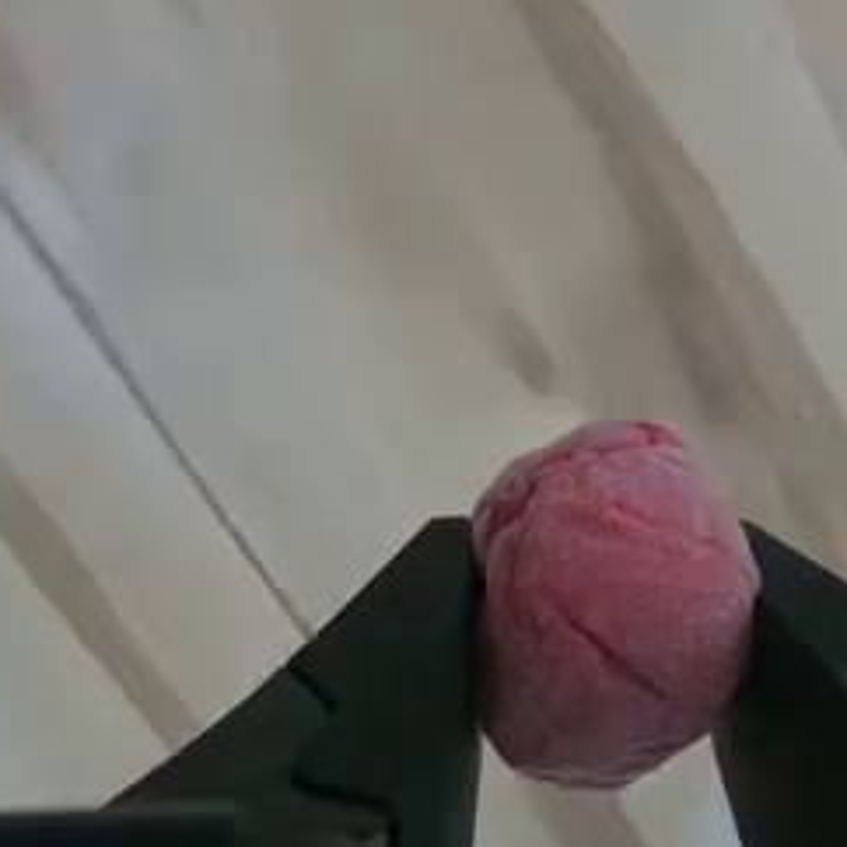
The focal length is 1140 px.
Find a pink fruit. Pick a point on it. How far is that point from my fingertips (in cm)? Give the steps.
Where the fingertips would meet: pixel (623, 576), depth ≈ 10.9 cm
Pink fruit: pixel (614, 600), depth ≈ 8.7 cm
Ahead = object depth − fingertip depth = 8.7 − 10.9 = -2.2 cm
Right of the fingertips ≈ -0.3 cm
Down from the fingertips ≈ -0.2 cm
Straight-line distance = √(ahead² + right² + down²) = √((-2.2)² + (-0.3)² + (-0.2)²) = 2.2 cm
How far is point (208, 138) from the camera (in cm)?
25.2
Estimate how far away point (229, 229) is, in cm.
25.8
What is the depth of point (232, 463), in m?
0.271
